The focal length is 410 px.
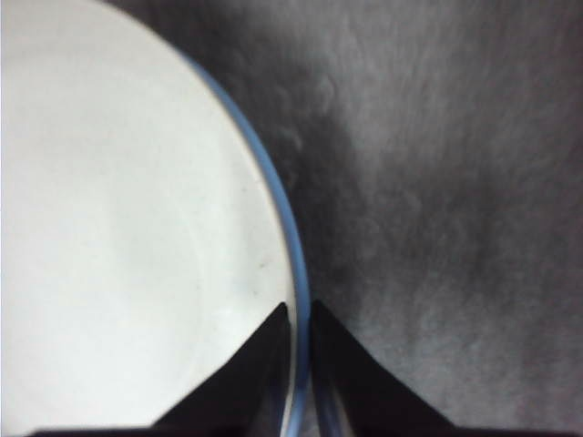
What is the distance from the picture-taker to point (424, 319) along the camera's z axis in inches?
5.58

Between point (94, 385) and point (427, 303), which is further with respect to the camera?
point (94, 385)

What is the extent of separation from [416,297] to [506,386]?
3.9 centimetres

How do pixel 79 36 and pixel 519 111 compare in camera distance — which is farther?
pixel 79 36

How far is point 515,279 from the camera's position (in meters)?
0.134

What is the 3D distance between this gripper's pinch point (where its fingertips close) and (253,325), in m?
0.030

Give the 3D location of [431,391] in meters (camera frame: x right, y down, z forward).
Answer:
(0.045, 0.059, 0.140)

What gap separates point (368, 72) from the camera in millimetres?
150

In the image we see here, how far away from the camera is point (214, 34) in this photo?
0.166 metres

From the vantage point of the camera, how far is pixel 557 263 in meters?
0.131

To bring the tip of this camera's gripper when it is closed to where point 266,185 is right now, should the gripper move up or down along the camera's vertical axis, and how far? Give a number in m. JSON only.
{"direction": "up", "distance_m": 0.040}

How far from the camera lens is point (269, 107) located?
16.1 cm

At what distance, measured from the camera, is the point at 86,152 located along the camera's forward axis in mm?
171

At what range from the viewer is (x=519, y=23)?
0.444 feet

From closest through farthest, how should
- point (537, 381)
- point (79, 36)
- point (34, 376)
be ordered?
point (537, 381), point (79, 36), point (34, 376)

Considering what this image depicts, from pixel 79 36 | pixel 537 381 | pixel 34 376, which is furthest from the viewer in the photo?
pixel 34 376

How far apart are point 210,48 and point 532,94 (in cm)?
11.9

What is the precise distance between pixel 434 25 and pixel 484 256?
0.265 feet

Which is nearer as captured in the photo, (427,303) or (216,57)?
(427,303)

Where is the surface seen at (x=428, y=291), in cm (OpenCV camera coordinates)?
(4.5, 2.6, 14.2)

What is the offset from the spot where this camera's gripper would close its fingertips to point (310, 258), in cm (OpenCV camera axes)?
(0.3, -1.4, 3.2)

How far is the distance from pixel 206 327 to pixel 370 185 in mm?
82

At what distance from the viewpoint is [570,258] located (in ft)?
0.425

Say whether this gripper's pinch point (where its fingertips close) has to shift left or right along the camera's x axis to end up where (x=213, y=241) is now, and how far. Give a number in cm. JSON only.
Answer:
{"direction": "left", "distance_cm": 3.3}

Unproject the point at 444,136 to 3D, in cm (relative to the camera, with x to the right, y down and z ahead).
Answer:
(5.0, -2.8, 14.1)

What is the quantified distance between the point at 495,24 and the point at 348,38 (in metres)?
0.049

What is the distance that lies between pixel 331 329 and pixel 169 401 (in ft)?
0.298
